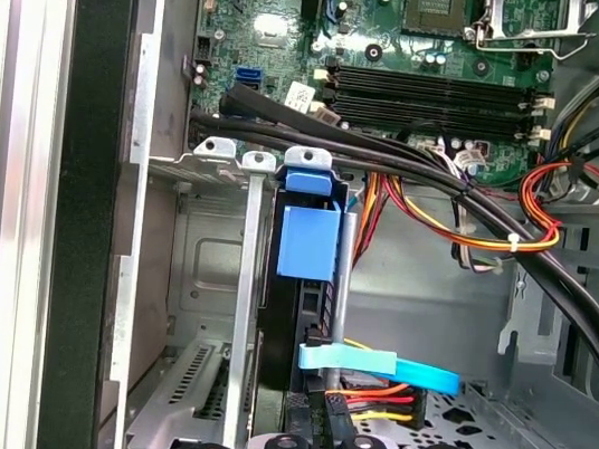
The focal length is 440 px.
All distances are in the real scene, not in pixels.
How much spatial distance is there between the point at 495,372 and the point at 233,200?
0.233 m

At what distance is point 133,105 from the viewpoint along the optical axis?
0.491 ft

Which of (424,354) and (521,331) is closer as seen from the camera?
(521,331)

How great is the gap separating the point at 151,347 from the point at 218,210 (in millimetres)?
105

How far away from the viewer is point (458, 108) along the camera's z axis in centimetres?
30.2

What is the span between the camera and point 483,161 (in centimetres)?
29.1

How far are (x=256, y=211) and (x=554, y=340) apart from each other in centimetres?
21.5

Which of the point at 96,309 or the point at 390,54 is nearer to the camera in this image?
the point at 96,309

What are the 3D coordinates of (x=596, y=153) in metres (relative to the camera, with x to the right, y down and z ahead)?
(0.213, -0.051, 0.320)

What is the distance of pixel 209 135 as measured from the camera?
27.9 centimetres

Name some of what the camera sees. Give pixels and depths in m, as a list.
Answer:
- disk [308,294]: 0.173 m
- drive cage [212,285]: 0.315 m

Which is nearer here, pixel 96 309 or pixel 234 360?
pixel 96 309

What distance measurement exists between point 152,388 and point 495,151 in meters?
0.270

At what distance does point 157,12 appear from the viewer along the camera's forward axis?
15.0cm

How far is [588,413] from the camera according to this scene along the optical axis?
0.239 m

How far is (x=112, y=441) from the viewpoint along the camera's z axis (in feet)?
0.504

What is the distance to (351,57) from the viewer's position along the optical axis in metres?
0.302

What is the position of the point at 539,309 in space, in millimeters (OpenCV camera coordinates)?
(146, 52, 269)
